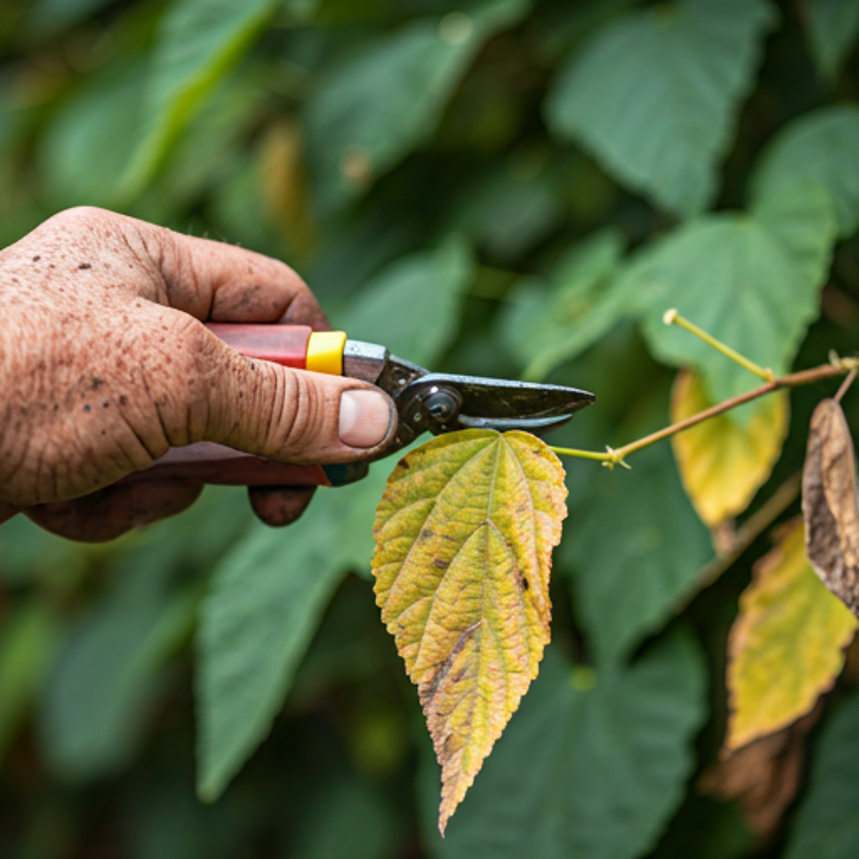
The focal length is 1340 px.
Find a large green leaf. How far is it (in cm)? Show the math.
Pixel: (270, 621)
Opposite edges: (200, 792), (381, 463)
Apparent size = √((381 - 200)² + (792 - 463)²) = 376 px
Physical size ≈ 16.5 cm
Distance = focal length × physical size / apparent size = 1340 × 16.5 / 376 = 58.8 cm
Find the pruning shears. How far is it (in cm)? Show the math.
Pixel: (385, 373)
Opposite edges: (133, 477), (593, 396)
Apparent size = √((593 - 133)² + (477 - 396)²) = 467 px
Physical size ≈ 15.5 cm
Distance = focal length × physical size / apparent size = 1340 × 15.5 / 467 = 44.5 cm
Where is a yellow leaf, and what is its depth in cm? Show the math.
Pixel: (470, 584)
Opposite edges: (443, 832), (477, 430)
Apparent size = √((477 - 443)² + (832 - 430)²) = 403 px
Physical size ≈ 12.2 cm
Distance = focal length × physical size / apparent size = 1340 × 12.2 / 403 = 40.6 cm
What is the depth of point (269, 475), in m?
0.472
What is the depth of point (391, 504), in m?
0.414
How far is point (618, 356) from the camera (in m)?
0.662
